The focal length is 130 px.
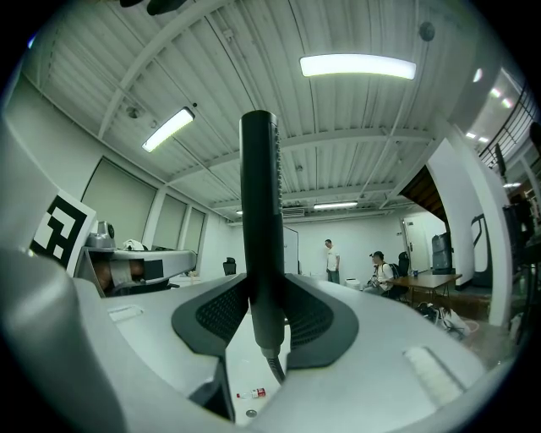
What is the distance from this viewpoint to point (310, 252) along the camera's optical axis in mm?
3966

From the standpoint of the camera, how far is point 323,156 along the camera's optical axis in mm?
2077

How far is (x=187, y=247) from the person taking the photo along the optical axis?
3.38 metres

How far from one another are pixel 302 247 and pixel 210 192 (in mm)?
3341

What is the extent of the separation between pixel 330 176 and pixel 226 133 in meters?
2.20

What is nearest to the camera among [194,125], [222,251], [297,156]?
[194,125]

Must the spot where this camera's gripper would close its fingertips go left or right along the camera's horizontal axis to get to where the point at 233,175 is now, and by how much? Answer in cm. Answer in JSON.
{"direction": "left", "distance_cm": 76.9}

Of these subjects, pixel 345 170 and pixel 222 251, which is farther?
pixel 222 251

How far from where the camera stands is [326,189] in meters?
3.01

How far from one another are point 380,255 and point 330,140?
7.799 feet

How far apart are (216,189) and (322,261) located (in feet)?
12.54

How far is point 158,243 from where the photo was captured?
2.55m

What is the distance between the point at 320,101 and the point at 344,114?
37.9cm

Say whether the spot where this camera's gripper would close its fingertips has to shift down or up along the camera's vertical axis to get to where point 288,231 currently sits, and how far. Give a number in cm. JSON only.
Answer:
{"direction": "down", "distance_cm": 25.1}

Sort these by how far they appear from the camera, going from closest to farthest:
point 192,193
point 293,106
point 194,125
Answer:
point 293,106
point 194,125
point 192,193

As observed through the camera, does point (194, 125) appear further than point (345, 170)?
No

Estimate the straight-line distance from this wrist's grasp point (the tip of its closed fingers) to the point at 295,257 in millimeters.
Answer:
2239

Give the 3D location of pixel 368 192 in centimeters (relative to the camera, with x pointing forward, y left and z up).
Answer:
(264.2, -241.8, 51.3)

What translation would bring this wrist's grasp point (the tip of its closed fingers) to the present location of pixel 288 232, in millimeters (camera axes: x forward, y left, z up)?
(2045, -346, -280)

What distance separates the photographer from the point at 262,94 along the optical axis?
3.839 feet

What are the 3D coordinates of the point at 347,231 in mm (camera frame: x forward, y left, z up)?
(3801, -2565, -586)

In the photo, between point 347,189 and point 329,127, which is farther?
point 347,189

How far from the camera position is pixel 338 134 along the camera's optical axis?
1.49 meters

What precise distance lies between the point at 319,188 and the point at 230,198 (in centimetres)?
255.9

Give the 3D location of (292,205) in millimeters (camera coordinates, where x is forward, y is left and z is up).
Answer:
(3961, -729, 263)

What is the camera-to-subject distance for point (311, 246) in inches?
158.13

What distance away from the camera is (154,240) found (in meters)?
2.45
